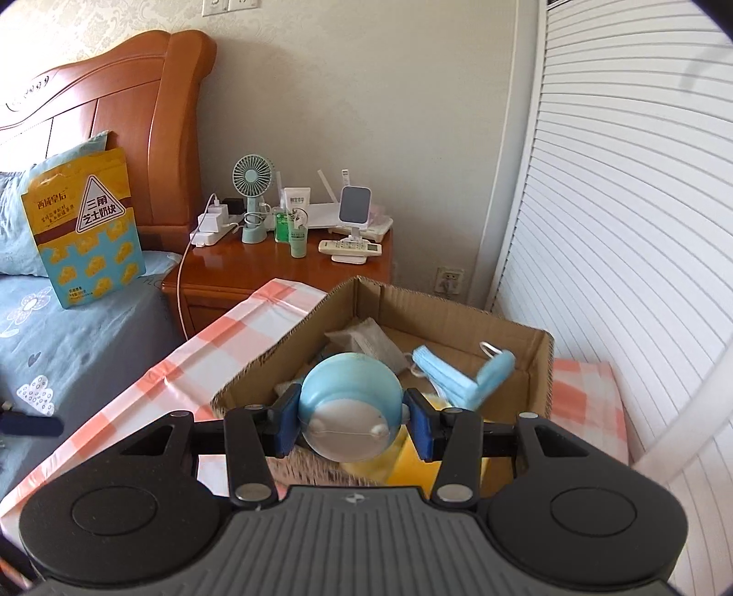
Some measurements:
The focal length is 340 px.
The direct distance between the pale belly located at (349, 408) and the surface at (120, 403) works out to 349 millimeters.
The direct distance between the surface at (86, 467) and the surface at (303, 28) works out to 979 millimeters.
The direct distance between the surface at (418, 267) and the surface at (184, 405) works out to 833 millimeters.
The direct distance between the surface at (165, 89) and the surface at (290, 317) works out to 707 millimeters.
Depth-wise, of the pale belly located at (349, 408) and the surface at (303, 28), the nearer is the pale belly located at (349, 408).
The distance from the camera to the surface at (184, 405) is 332 millimeters.
